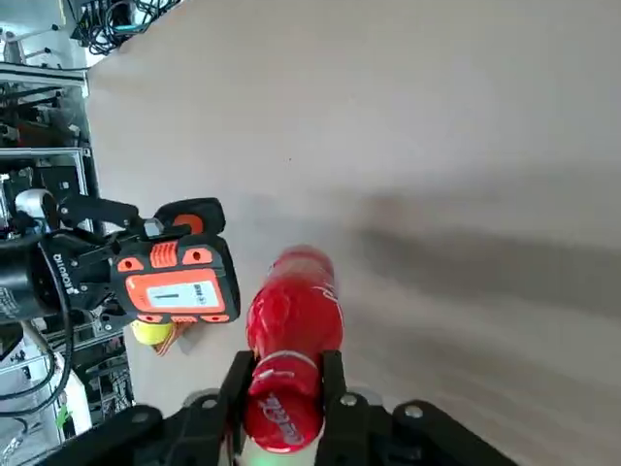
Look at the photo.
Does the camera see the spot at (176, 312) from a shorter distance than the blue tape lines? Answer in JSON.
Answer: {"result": null}
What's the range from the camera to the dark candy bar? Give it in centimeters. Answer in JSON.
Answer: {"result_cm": null}
